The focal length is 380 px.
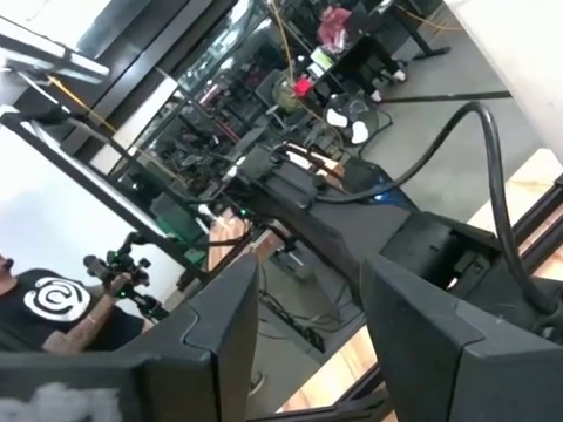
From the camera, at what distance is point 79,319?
166.1cm

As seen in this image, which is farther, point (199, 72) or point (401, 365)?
point (199, 72)

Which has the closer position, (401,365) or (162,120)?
(401,365)

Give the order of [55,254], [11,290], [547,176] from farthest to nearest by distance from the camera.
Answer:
[55,254], [11,290], [547,176]

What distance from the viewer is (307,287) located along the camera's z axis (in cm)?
247.4

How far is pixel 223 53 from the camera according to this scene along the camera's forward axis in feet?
14.068

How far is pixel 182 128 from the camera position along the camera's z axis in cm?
433.7

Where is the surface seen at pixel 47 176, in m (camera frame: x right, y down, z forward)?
(-2.091, -0.310, 3.377)

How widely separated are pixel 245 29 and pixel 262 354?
3514 millimetres

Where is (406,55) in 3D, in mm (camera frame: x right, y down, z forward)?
(1531, -1907, 4651)

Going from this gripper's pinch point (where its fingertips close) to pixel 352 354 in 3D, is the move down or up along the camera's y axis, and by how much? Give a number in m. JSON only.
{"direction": "down", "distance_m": 0.251}

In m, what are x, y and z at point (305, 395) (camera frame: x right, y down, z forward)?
(0.046, 0.355, 0.734)

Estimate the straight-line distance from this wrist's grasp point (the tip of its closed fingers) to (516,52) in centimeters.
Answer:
25.1

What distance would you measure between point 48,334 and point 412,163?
2.636m

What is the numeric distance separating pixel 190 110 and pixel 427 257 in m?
4.369

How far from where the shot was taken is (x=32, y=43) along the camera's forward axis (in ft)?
8.061

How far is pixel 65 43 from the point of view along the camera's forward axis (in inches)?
117.10

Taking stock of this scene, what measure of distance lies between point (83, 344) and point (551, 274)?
1.664 metres

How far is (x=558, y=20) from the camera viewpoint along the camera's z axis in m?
0.228

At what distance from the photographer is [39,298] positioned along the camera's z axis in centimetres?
162.7

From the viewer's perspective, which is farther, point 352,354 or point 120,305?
point 120,305

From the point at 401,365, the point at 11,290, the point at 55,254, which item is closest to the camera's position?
the point at 401,365

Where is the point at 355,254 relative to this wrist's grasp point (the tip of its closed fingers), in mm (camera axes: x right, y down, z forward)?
(47, 16, 183)

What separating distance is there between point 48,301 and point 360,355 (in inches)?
58.69

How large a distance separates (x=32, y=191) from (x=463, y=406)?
398.8 cm

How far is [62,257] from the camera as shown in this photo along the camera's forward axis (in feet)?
11.207

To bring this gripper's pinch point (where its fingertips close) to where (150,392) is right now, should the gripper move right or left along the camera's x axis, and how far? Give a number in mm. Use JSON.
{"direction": "left", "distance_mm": 23}
